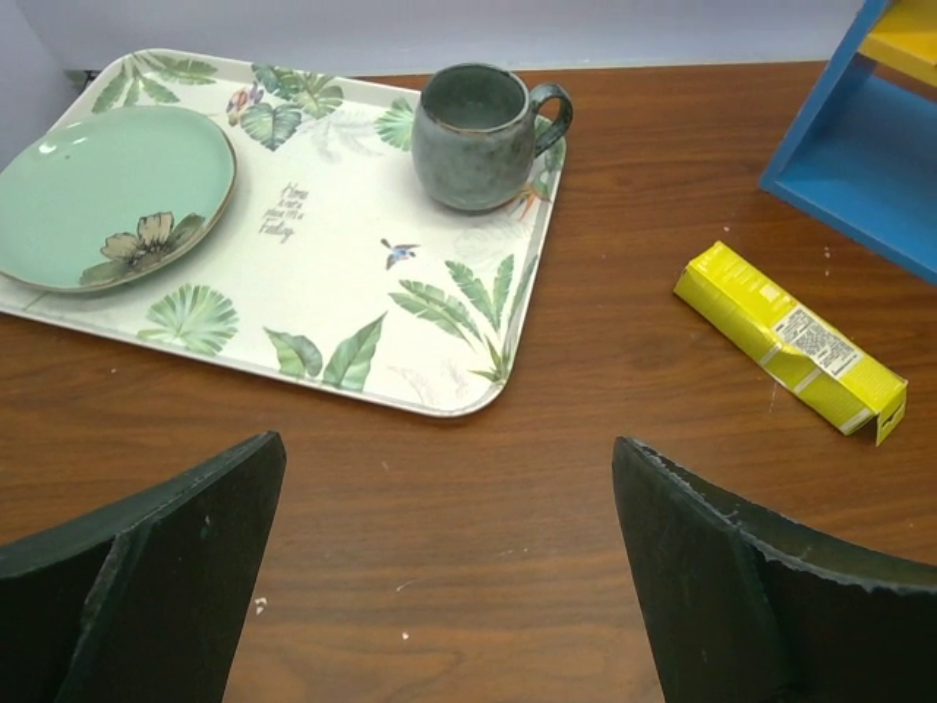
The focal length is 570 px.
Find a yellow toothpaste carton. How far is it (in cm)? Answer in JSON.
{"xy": [792, 343], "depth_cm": 38.6}
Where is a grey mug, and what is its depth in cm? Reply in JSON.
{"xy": [476, 139], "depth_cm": 39.6}
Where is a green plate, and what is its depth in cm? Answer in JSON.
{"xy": [122, 189], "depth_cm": 46.8}
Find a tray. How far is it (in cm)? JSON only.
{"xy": [333, 281], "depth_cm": 43.7}
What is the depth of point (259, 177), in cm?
48.6
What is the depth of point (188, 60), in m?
0.554
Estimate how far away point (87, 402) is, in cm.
39.4
